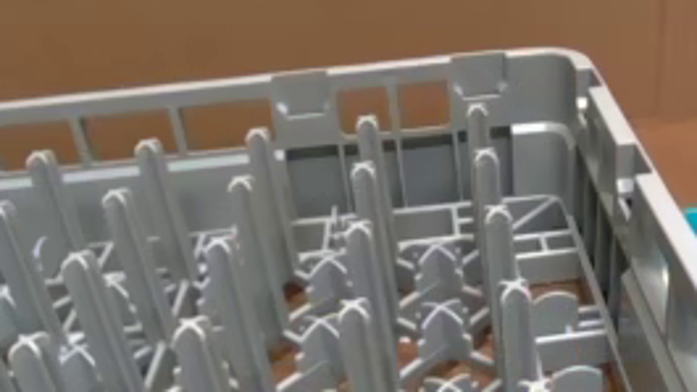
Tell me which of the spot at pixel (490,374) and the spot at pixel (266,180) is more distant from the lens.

the spot at pixel (266,180)

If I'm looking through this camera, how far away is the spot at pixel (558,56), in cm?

42.4 cm

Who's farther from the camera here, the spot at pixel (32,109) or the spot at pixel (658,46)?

the spot at pixel (658,46)

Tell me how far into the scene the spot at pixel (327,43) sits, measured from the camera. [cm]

57.0 cm

